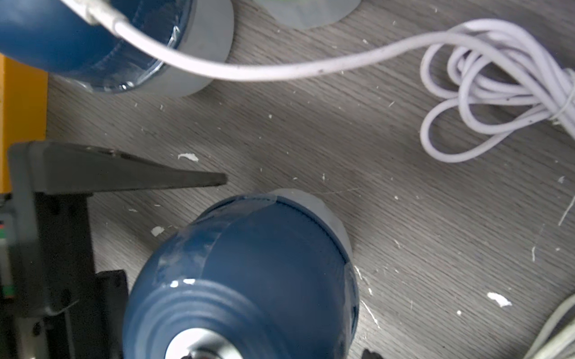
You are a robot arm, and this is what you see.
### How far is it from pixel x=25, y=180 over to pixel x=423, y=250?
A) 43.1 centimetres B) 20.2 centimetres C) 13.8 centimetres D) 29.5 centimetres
B

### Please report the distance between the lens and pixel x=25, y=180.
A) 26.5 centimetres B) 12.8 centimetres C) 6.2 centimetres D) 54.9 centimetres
B

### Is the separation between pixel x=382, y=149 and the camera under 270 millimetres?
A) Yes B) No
A

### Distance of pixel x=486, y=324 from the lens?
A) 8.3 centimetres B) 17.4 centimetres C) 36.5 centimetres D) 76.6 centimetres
B

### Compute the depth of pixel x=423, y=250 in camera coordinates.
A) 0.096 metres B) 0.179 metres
B

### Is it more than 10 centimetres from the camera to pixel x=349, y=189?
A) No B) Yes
B

